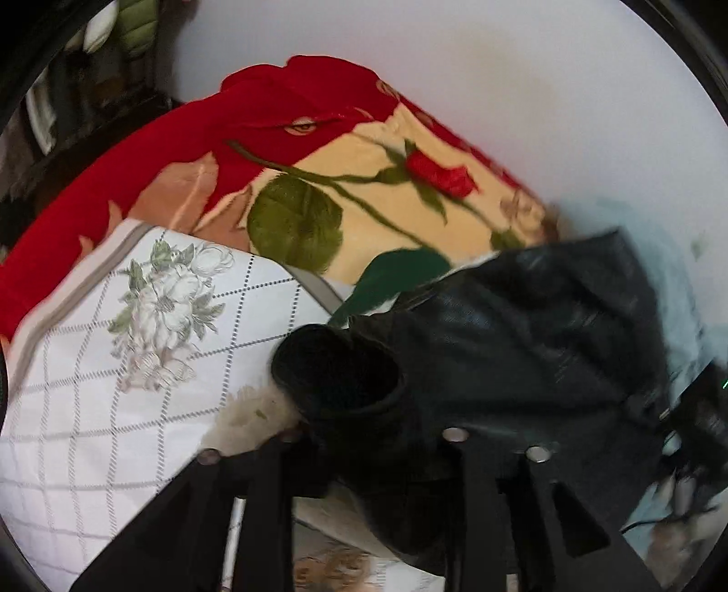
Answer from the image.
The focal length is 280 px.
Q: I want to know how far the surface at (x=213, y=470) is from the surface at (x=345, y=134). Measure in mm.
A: 536mm
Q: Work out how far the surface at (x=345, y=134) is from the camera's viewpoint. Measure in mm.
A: 445mm
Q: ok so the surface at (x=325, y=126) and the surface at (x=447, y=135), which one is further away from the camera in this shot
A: the surface at (x=447, y=135)
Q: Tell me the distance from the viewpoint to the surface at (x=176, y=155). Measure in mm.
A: 283mm
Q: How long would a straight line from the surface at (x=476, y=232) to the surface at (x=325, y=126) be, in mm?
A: 340mm
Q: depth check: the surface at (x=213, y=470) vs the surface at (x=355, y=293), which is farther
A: the surface at (x=355, y=293)
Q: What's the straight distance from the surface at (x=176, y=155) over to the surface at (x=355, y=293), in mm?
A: 327mm
